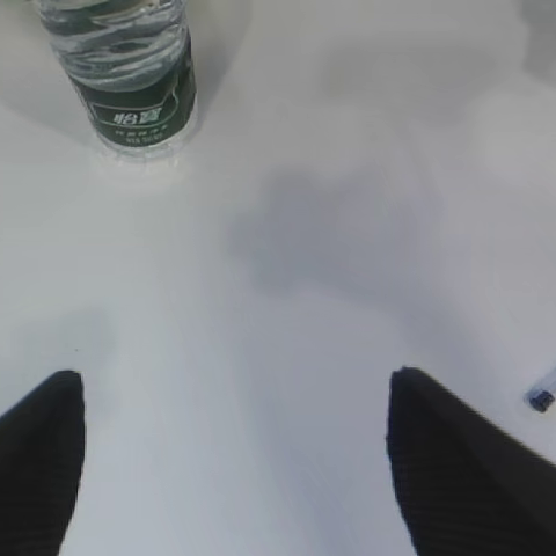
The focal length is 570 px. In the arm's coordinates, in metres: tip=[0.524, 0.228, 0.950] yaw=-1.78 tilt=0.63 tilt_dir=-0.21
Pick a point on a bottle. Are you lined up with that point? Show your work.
Bottle: pixel (124, 51)
Going straight down, the gripper lands at: (230, 410)
Error right in the image ≈ -0.045 m
Error up in the image ≈ 0.140 m
Image right, in the arm's axes = (cos(yaw), sin(yaw)) = (cos(-1.78), sin(-1.78)) = (-0.208, -0.978)
Image up, in the arm's axes = (-sin(yaw), cos(yaw)) = (0.978, -0.208)
Move = error right * image right + error up * image up = -0.045 * (-0.208, -0.978) + 0.140 * (0.978, -0.208) = (0.146, 0.015) m
Goal = tip + move = (0.524, 0.228) + (0.146, 0.015) = (0.670, 0.243) m
Distance to move = sqrt(0.146^2 + 0.015^2) = 0.147 m
Lined up (within 0.02 m)? 0.147 >= 0.02, so no
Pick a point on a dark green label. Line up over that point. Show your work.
Dark green label: pixel (134, 118)
Going straight down, the gripper lands at: (230, 410)
Error right in the image ≈ -0.048 m
Error up in the image ≈ 0.135 m
Image right, in the arm's axes = (cos(yaw), sin(yaw)) = (cos(-1.78), sin(-1.78)) = (-0.208, -0.978)
Image up, in the arm's axes = (-sin(yaw), cos(yaw)) = (0.978, -0.208)
Move = error right * image right + error up * image up = -0.048 * (-0.208, -0.978) + 0.135 * (0.978, -0.208) = (0.142, 0.019) m
Goal = tip + move = (0.524, 0.228) + (0.142, 0.019) = (0.666, 0.247) m
Distance to move = sqrt(0.142^2 + 0.019^2) = 0.143 m
Lined up already (within 0.02 m)? 0.143 >= 0.02, so no
